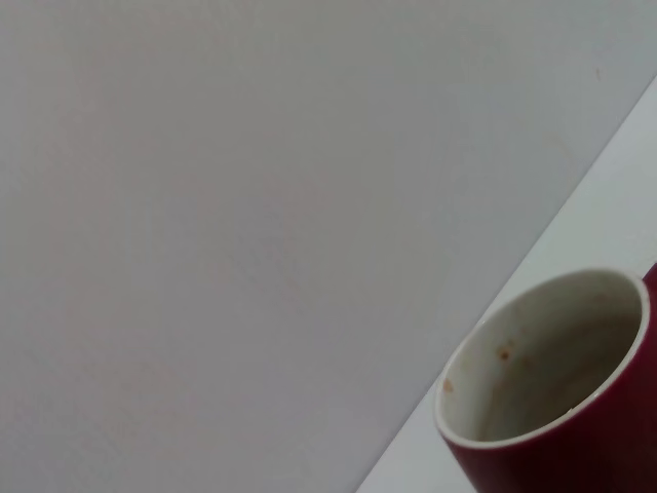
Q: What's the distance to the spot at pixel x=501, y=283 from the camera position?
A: 48.0 cm
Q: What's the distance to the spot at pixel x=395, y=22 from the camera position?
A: 44.6 cm
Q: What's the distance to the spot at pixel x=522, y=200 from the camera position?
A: 49.3 cm
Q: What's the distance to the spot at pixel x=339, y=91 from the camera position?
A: 42.3 cm
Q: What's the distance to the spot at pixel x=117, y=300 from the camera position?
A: 35.0 cm
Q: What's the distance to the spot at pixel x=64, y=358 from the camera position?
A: 33.4 cm
